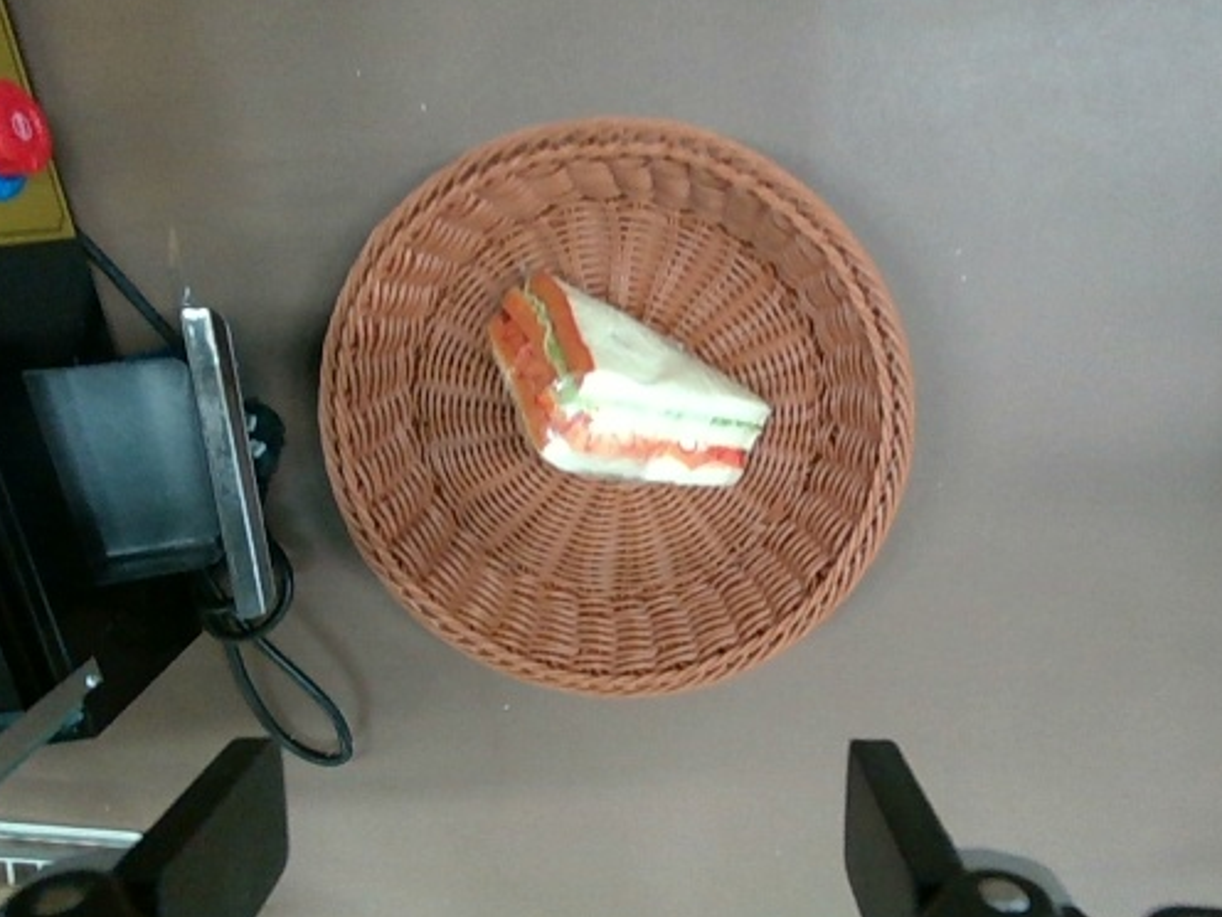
(1) Suppose the sandwich leans over sideways onto the cabled black block located at (134, 472). Which side of the sandwich should be propped, right or left, camera's view?
Solution: left
(2) To slide the cabled black block located at (134, 472) toward the centre of the photo, which side of it should you push on, right or left?
Solution: left
